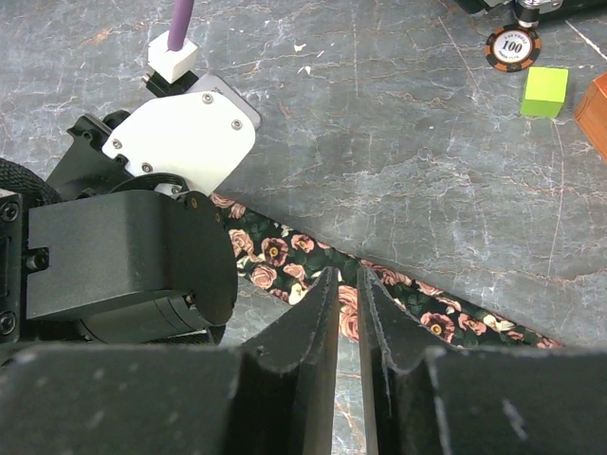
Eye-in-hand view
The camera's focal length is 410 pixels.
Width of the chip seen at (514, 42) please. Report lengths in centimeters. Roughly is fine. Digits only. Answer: 4
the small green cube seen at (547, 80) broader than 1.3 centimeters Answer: Yes.
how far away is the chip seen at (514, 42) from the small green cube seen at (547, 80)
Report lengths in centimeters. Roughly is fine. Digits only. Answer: 5
